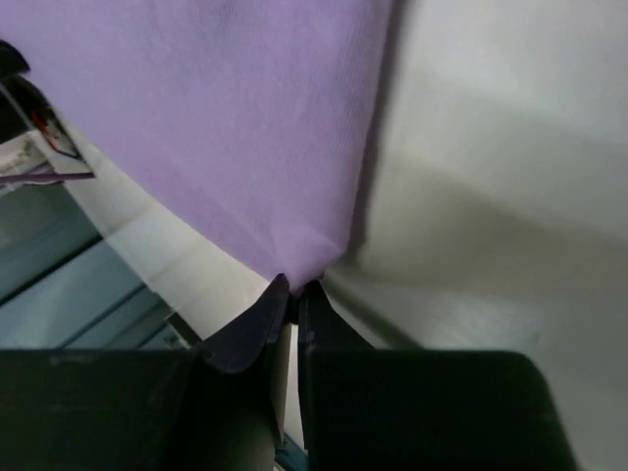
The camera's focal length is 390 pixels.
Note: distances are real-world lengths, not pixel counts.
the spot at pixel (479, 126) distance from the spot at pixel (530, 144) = 0.009 m
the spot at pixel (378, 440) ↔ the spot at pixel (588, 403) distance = 0.094 m
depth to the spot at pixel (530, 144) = 0.065 m
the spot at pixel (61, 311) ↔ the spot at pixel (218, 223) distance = 2.042 m
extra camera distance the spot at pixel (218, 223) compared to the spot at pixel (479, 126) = 0.123 m
